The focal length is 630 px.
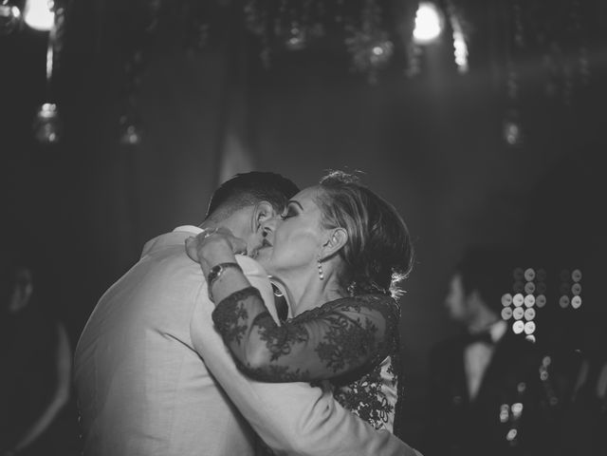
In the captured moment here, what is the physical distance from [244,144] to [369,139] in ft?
5.83

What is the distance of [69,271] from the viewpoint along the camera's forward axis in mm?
4523

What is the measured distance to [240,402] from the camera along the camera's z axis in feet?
4.63

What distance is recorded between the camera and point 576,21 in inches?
123

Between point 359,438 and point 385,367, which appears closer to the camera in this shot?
point 359,438

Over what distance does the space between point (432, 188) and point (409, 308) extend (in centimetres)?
170

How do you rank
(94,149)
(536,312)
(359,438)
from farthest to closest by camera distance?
(536,312) > (94,149) > (359,438)

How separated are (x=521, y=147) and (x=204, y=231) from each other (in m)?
8.21

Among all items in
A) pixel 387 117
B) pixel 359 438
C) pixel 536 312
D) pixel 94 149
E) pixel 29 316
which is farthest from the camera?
pixel 536 312

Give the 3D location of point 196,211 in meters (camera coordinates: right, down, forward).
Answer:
(-0.95, -0.15, 5.58)

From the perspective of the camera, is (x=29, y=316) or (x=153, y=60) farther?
(x=153, y=60)

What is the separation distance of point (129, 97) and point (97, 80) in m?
1.73

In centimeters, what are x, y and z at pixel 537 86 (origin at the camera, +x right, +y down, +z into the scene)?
(276, -166, 739)

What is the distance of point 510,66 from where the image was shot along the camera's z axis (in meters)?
3.25

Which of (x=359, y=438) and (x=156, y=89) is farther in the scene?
(x=156, y=89)

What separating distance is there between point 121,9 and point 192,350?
2418 millimetres

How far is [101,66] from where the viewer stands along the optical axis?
4.60 meters

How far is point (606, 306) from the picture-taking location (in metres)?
9.17

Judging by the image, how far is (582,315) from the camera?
10711 mm

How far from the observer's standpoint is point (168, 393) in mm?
1434

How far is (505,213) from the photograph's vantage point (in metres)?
9.80

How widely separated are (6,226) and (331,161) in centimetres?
392

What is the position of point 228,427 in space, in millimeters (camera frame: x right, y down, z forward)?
(-179, 474, 1486)
